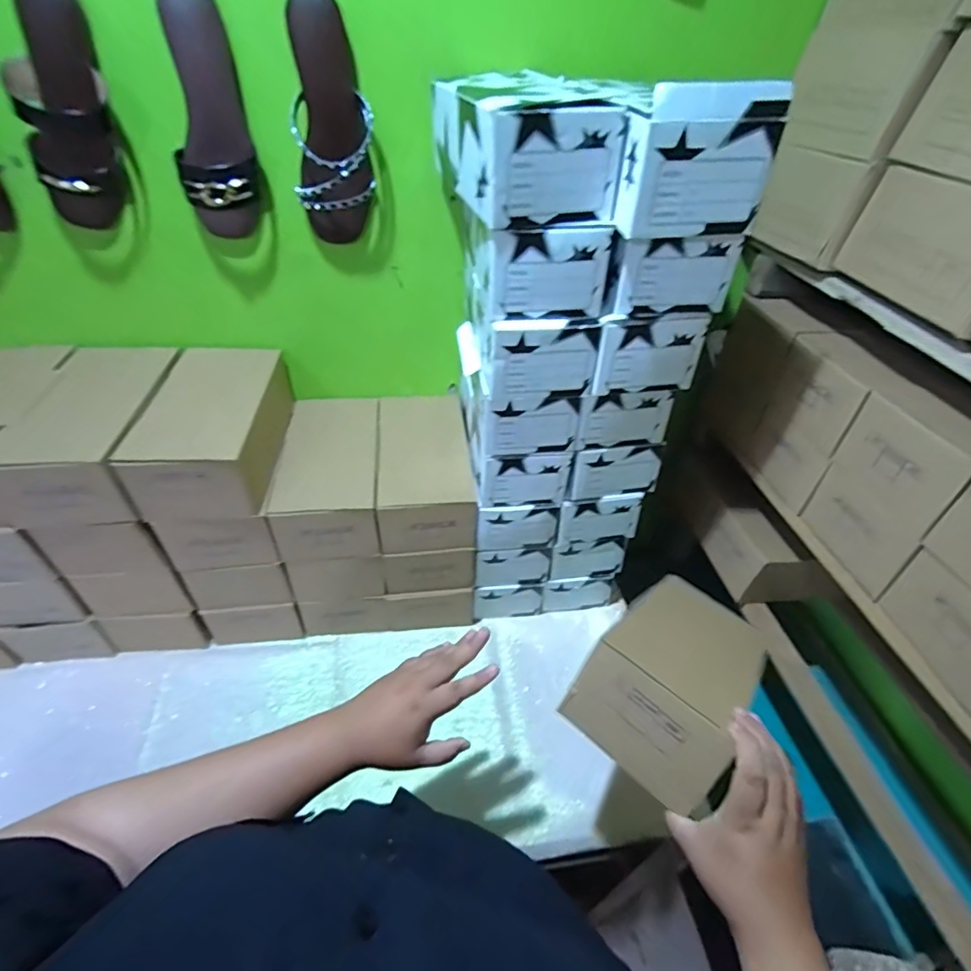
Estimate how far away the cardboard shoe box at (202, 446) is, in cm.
71.8
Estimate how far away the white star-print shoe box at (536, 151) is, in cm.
53.6
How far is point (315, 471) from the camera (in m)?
0.758
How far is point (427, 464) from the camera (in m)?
0.775
